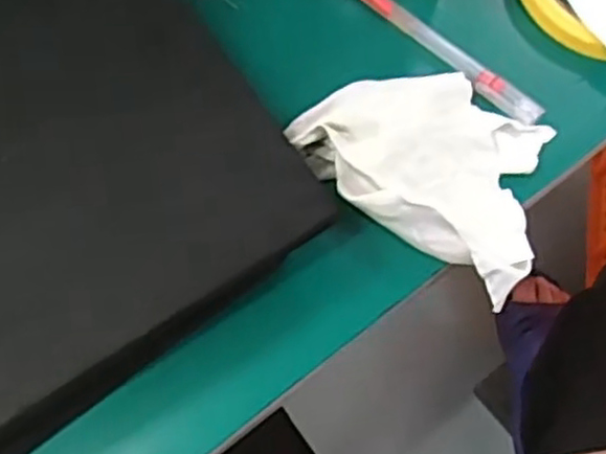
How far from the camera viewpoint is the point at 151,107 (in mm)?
329

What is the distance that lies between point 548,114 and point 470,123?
1.63 inches

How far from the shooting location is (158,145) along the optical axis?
32.0 cm

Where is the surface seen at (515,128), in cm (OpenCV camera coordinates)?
(9.5, -4.3, 34.4)

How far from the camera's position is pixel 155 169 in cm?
31.5

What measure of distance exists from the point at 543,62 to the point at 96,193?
0.211 metres

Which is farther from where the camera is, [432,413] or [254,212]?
[432,413]

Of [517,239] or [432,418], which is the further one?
[432,418]

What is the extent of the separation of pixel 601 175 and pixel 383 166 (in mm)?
731

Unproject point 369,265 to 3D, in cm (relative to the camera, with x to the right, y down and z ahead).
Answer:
(2.9, 1.7, 32.7)

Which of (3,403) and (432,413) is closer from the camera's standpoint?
(3,403)

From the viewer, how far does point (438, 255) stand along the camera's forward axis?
0.322 metres

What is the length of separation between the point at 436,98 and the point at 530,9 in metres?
0.071

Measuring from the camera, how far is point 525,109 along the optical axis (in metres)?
0.350

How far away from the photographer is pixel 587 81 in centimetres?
35.6

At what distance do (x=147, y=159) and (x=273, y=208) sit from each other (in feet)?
0.196

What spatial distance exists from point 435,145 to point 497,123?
33mm

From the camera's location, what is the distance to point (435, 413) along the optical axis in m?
0.951

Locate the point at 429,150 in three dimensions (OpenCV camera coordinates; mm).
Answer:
(54, -32, 332)

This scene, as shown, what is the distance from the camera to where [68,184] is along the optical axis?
318mm

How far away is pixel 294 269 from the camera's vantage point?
0.326 metres

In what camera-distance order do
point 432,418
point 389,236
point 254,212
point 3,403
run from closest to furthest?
point 3,403, point 254,212, point 389,236, point 432,418

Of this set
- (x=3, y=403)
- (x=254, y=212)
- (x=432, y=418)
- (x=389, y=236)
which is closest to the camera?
(x=3, y=403)
